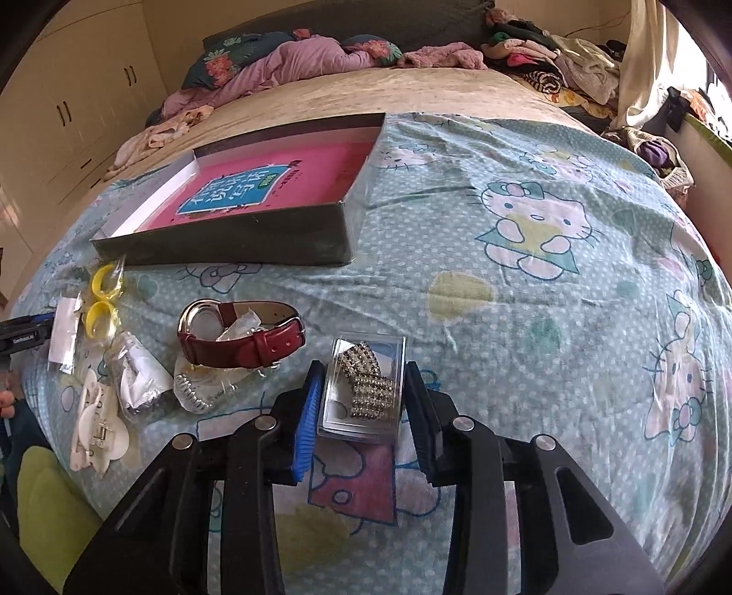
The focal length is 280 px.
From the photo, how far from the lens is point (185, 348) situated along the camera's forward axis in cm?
12.5

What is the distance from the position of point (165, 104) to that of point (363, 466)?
1661 mm

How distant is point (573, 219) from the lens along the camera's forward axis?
16.5cm

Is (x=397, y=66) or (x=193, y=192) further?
(x=397, y=66)

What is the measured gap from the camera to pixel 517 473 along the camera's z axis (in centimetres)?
6.1

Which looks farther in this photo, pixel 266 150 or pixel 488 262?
pixel 266 150

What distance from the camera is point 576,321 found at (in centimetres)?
11.7

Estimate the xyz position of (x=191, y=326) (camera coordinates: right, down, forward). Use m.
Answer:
(-0.095, 0.014, 0.135)

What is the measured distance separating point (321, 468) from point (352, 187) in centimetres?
14.2

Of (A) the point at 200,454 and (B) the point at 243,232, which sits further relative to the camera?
(B) the point at 243,232

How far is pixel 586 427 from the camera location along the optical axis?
8.5 cm

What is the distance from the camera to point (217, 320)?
0.507 ft

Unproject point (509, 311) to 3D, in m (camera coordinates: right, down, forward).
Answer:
(0.074, 0.005, 0.129)

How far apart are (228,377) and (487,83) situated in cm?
100.5

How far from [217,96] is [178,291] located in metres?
1.501

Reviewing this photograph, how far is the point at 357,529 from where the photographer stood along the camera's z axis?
82mm

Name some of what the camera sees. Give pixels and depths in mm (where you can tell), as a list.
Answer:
- rhinestone bracelet [363,381]
- open box [256,238]: 160 mm

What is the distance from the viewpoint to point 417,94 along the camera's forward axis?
0.514 m
